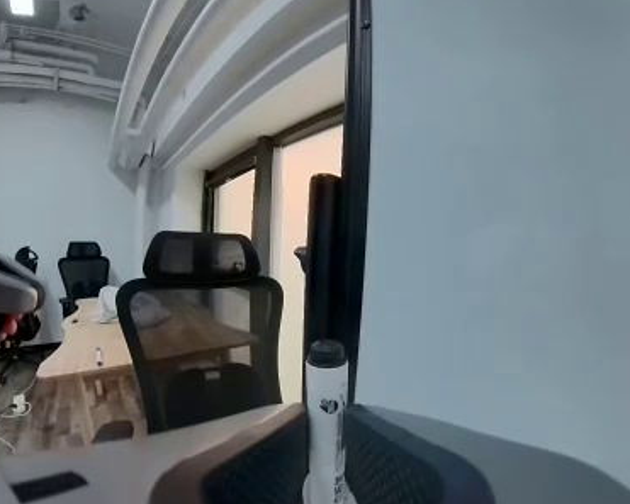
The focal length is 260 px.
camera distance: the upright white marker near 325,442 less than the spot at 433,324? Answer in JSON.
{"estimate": true}
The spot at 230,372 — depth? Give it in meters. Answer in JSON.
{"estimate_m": 0.761}
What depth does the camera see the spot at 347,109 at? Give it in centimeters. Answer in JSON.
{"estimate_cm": 16.6}
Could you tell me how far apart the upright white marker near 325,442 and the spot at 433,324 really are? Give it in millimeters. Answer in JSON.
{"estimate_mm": 79}
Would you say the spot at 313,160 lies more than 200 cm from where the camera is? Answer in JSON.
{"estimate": false}
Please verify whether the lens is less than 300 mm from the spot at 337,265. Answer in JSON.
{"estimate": true}
